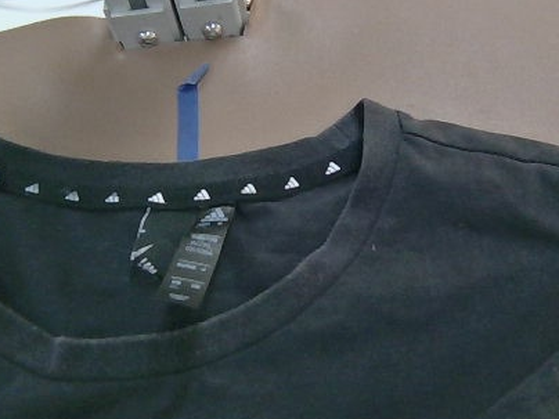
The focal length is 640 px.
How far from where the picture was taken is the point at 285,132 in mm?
297

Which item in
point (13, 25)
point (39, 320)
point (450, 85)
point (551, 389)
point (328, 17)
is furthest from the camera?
point (13, 25)

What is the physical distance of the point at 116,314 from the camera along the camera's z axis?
25.0 cm

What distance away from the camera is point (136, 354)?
0.235 meters

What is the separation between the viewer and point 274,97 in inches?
12.12

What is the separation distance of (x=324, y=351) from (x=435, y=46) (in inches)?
6.68

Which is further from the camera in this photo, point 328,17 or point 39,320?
point 328,17

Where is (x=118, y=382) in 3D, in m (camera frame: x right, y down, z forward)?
(-0.057, 0.062, 0.232)

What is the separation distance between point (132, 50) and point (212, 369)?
0.582ft

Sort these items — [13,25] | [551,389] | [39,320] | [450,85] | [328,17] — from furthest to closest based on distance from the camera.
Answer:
[13,25], [328,17], [450,85], [39,320], [551,389]

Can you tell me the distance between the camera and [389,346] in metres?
0.231

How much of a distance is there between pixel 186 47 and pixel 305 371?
17.9 centimetres

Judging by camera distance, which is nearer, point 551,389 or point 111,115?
point 551,389

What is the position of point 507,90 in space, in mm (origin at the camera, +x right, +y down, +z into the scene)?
(107, -56, 296)

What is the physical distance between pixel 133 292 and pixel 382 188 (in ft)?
0.355

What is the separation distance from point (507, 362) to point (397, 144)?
0.099m

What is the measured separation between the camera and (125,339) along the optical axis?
237mm

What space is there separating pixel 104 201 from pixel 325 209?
0.312ft

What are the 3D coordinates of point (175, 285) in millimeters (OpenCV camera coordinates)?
(-37, 27, 231)

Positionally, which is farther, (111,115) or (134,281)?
(111,115)

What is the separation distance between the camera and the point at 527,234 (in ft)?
0.816

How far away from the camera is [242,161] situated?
0.920ft

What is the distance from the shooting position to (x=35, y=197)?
28.7 cm
